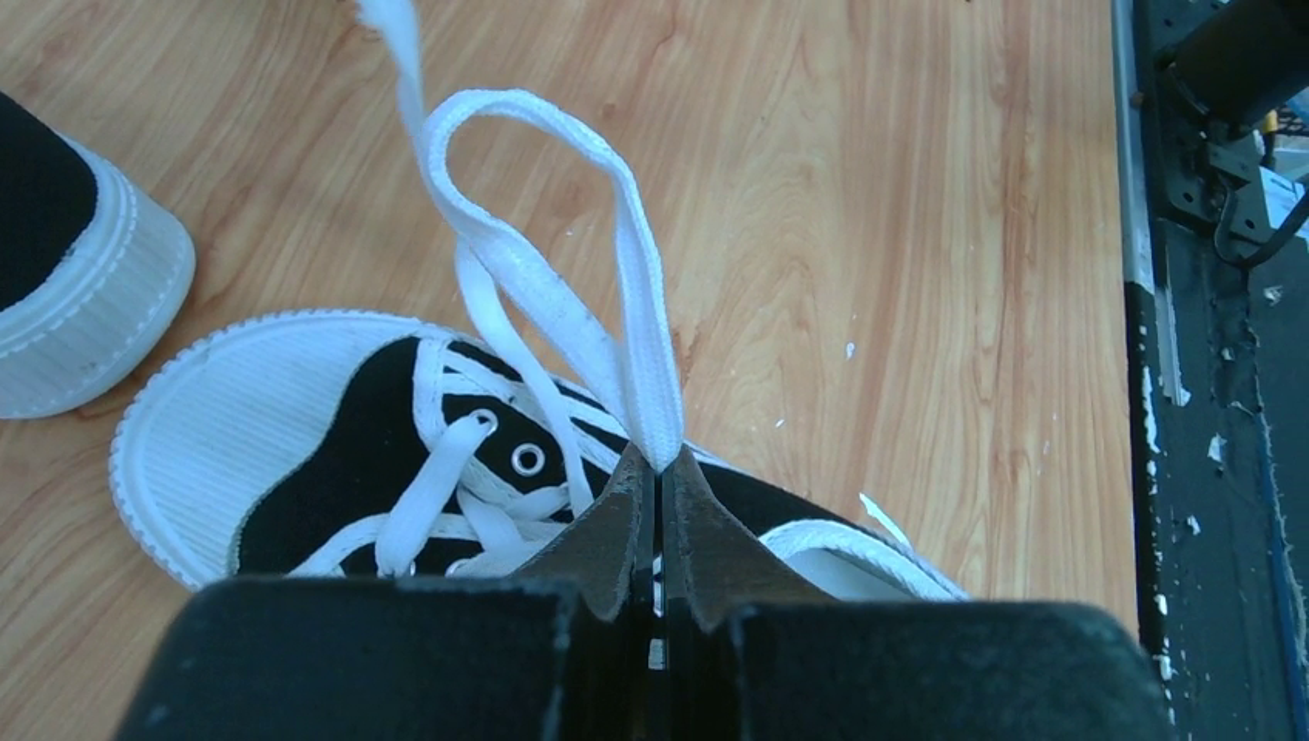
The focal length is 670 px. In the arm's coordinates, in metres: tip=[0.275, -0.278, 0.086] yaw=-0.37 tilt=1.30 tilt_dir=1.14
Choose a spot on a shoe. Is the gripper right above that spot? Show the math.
Shoe: at (98, 253)
Spot straight below the gripper: (609, 520)
Error right in the image ~ -0.138 m
Error up in the image ~ 0.049 m
Image right, in the arm's axes = (cos(yaw), sin(yaw)) = (cos(-0.37), sin(-0.37)) = (0.932, -0.362)
Image up, in the arm's axes = (-sin(yaw), cos(yaw)) = (0.362, 0.932)
Move = error right * image right + error up * image up = -0.138 * (0.932, -0.362) + 0.049 * (0.362, 0.932) = (-0.111, 0.096) m
Goal = tip + move = (0.275, -0.278) + (-0.111, 0.096) = (0.164, -0.182) m
Length of the move = sqrt((-0.111)**2 + 0.096**2) = 0.147 m
Lined up (within 0.02 m)? 0.147 >= 0.02, so no
